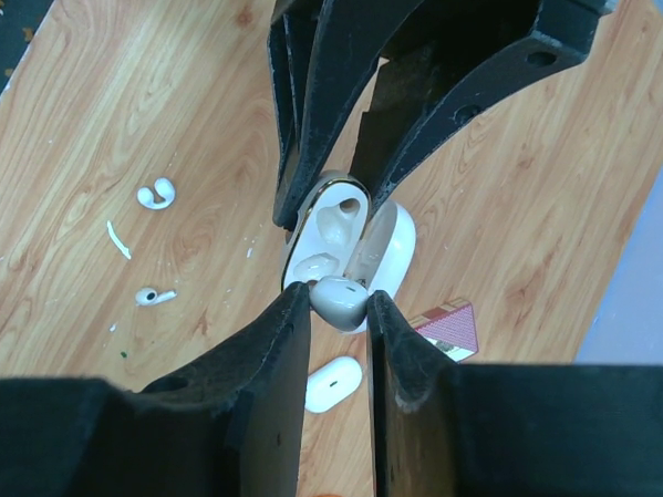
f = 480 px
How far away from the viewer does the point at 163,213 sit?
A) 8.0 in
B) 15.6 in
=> B)
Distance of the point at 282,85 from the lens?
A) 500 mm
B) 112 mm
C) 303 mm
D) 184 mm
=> D)
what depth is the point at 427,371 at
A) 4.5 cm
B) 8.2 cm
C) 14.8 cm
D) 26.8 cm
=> B)
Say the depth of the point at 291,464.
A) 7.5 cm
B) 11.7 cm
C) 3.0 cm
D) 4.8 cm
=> B)
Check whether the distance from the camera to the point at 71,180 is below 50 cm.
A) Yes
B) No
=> A)
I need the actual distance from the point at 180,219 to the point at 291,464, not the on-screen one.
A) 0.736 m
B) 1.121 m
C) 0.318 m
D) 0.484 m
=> C)
